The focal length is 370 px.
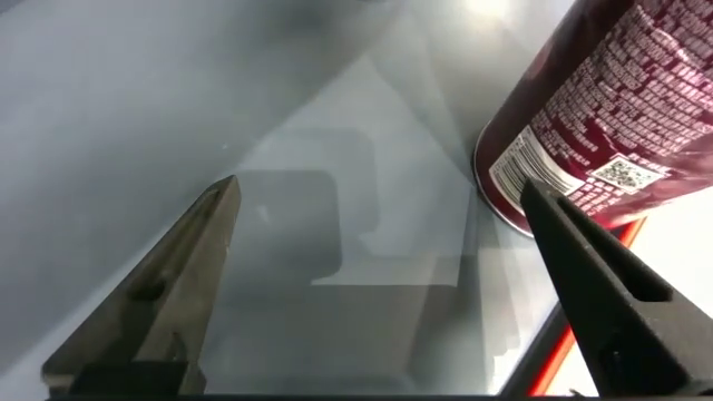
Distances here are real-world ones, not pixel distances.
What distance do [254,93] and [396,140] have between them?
0.07 meters

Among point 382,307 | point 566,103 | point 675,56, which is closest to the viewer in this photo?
point 675,56

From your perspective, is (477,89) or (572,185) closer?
(572,185)

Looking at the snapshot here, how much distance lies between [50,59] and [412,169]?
0.18 metres

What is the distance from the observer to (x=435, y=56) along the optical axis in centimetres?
18.2

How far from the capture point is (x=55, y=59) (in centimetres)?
18.0

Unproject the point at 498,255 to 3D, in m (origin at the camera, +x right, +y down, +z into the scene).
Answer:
(0.057, 0.019, 0.145)

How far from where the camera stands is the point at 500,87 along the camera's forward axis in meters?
0.17

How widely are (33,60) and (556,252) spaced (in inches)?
9.56

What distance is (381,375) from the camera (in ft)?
0.43

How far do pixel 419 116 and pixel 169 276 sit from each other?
0.13 m

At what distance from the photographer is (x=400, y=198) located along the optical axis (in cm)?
15.4

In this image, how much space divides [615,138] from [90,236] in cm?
18.6

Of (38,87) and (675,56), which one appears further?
(38,87)

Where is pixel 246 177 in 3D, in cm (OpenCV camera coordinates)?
(-4.6, -1.3, 15.8)

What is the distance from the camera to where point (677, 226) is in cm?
16.0

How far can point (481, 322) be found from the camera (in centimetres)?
13.6

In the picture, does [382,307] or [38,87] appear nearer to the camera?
[382,307]

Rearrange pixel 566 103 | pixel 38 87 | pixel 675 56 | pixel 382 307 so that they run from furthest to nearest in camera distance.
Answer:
pixel 38 87, pixel 382 307, pixel 566 103, pixel 675 56

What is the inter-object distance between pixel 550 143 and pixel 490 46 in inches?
3.74

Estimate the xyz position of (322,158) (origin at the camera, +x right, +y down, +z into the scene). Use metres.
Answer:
(-0.014, -0.022, 0.161)

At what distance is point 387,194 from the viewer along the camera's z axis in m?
0.15

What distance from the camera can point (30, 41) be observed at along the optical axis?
183mm
